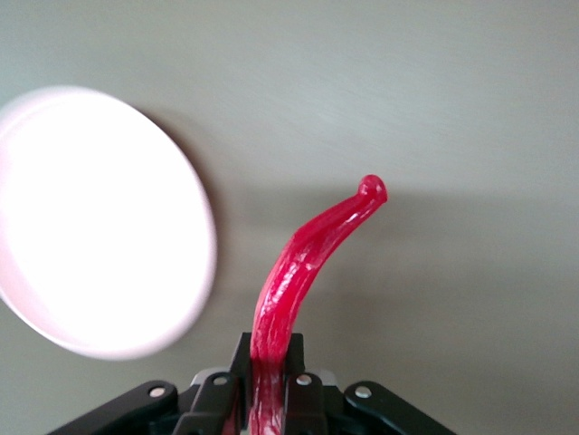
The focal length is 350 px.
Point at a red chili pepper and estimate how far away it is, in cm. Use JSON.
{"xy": [308, 253], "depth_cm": 13.2}
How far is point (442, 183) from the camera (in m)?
0.229
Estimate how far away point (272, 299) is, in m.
0.132
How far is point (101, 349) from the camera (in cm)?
28.8
